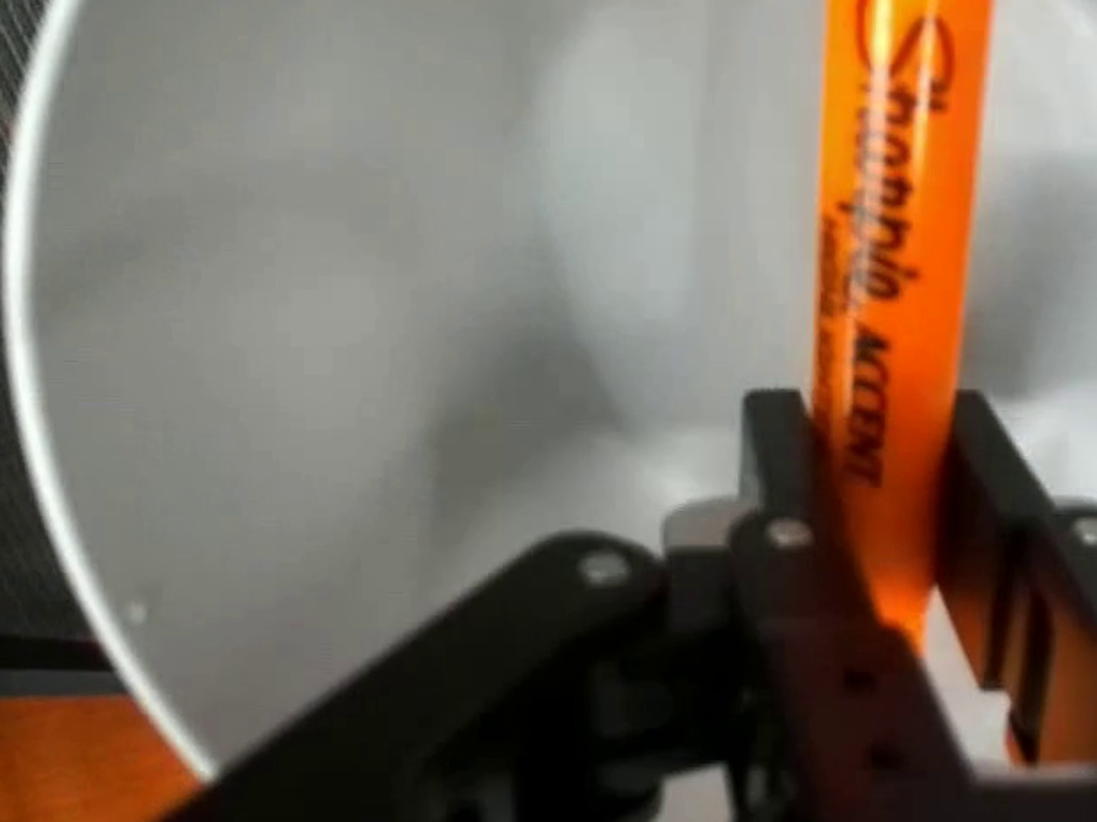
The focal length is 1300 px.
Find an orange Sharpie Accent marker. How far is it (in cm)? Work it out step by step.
Position in the image: (908, 207)
Edges: (820, 233), (966, 248)
Span in pixels = √((966 − 820)² + (248 − 233)²) = 147 px
Physical span ≈ 1.6 cm
Distance from the camera = focal length × physical span / span in pixels = 1300 × 1.6 / 147 = 14.1 cm
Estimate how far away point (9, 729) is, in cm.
132.5
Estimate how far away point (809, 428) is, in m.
0.156
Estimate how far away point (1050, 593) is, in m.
0.126
